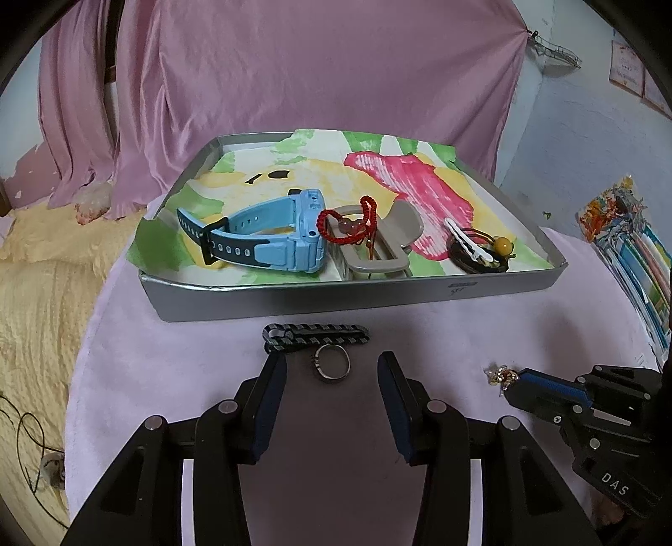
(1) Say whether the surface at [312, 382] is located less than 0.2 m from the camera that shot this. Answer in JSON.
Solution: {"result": true}
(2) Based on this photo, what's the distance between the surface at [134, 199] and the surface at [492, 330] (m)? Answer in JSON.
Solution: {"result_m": 0.85}
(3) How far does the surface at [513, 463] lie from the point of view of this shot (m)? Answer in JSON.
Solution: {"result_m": 0.05}
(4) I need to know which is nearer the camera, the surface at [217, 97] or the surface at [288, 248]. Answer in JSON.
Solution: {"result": "surface at [288, 248]"}
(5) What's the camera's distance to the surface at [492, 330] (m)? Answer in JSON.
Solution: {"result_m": 0.16}
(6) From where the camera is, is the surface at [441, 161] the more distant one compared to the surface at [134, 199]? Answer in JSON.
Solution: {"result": false}
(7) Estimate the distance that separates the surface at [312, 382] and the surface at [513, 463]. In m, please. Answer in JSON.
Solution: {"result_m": 0.10}
